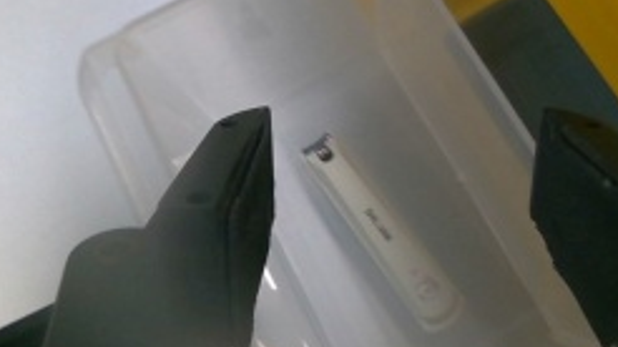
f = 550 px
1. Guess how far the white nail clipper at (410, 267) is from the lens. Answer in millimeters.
167 mm
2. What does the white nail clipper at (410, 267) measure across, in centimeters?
1.2 cm
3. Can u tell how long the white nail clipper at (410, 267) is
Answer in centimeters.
6.9 cm
